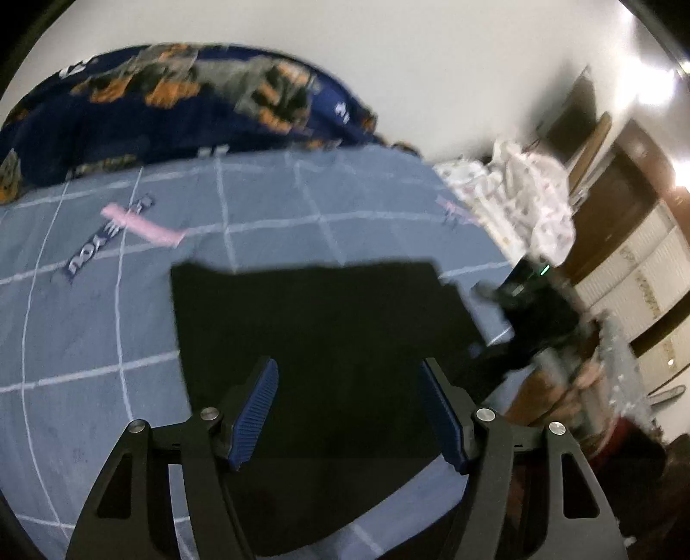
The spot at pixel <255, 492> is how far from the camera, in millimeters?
Roughly 141 mm.
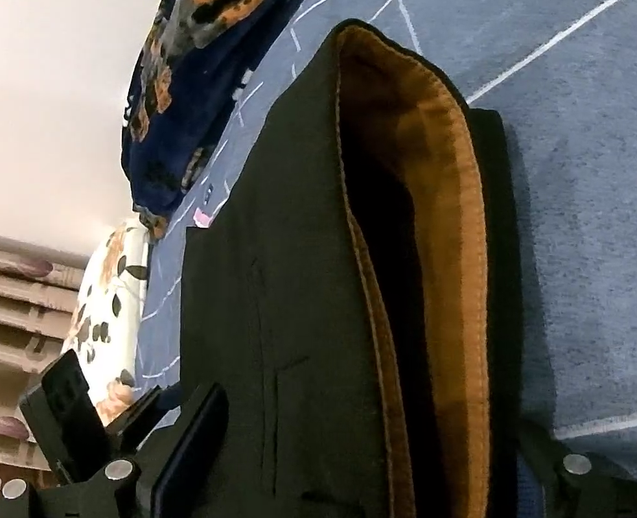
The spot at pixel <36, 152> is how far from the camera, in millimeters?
Roughly 777 mm.
